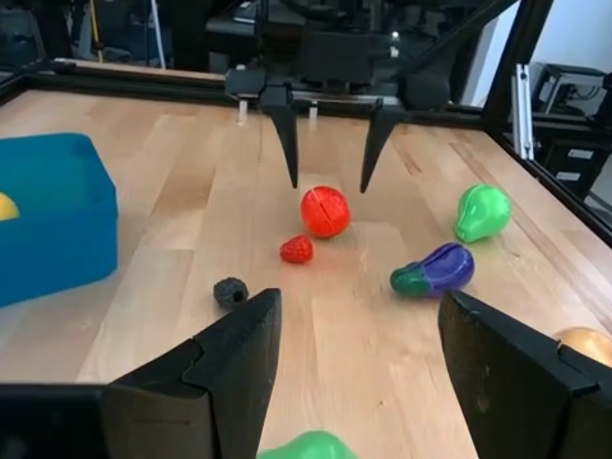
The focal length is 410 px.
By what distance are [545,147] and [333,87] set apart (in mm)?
526

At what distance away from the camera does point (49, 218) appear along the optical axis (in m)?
0.25

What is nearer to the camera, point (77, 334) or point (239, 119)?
point (77, 334)

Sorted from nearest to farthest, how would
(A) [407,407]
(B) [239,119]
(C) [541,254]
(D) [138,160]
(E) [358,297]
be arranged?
1. (A) [407,407]
2. (E) [358,297]
3. (C) [541,254]
4. (D) [138,160]
5. (B) [239,119]

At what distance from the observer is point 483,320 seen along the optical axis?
0.08m

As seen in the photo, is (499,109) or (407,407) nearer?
(407,407)

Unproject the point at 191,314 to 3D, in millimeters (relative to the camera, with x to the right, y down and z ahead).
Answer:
(-78, 58, 285)

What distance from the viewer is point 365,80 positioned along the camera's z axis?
316mm

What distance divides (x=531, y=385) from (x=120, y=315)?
10.59 inches

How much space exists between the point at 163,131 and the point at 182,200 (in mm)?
171

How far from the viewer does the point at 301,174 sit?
0.48 m

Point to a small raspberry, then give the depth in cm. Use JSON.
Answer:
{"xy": [296, 249], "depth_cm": 33.4}

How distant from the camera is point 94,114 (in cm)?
55.7

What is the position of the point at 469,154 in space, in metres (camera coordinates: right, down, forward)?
(0.238, -0.108, 0.589)

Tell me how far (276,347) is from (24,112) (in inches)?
23.05

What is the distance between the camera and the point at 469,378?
83 millimetres

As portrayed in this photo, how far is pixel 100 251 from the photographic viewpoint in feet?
0.94

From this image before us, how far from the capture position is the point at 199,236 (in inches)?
14.17
